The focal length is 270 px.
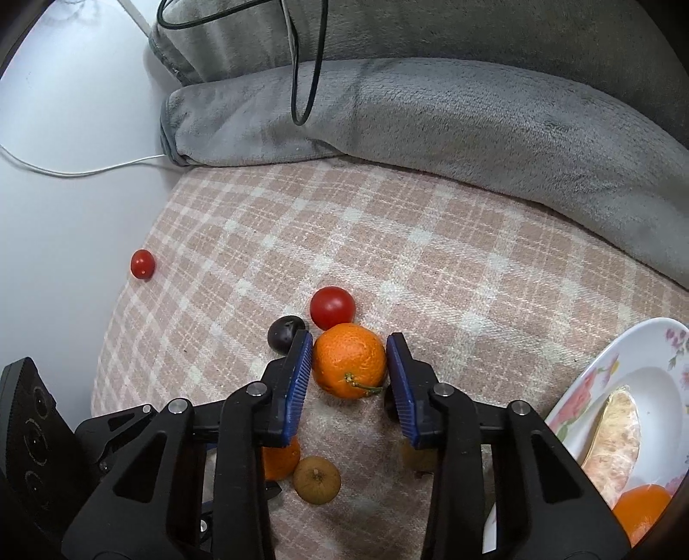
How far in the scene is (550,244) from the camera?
12.7 cm

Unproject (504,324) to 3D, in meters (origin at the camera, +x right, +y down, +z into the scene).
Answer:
(0.084, 0.028, 0.122)

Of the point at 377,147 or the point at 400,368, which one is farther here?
the point at 377,147

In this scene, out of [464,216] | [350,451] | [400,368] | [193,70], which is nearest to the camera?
[400,368]

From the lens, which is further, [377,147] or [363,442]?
[377,147]

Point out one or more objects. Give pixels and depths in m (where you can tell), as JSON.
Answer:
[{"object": "flowered white plate", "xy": [602, 371]}, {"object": "red cherry tomato", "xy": [332, 307], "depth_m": 0.135}, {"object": "grey blanket", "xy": [431, 112], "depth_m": 0.127}, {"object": "pomelo slice", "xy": [614, 440]}, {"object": "lone cherry tomato", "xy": [143, 263], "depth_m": 0.223}, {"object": "dark plum", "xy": [285, 332], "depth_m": 0.142}]

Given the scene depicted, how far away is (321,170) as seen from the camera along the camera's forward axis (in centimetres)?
20.5

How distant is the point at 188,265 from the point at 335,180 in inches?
6.03

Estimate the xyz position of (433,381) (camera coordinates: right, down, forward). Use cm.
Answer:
(3.1, 3.9, 8.5)

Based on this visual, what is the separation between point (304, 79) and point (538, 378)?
10.02 inches

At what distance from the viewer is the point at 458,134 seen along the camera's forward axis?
130mm

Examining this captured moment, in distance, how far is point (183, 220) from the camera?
24.8 centimetres

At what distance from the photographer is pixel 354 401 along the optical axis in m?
0.132

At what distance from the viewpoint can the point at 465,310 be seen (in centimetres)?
13.2

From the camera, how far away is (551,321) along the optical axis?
11.3 cm

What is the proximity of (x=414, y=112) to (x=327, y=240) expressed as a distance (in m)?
0.100

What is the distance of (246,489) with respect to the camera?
4.0 centimetres

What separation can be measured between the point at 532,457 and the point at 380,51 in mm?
236
